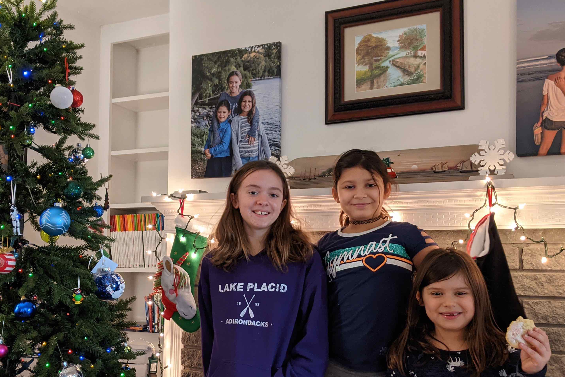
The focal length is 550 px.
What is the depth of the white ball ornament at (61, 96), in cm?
162.8
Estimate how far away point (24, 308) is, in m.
1.53
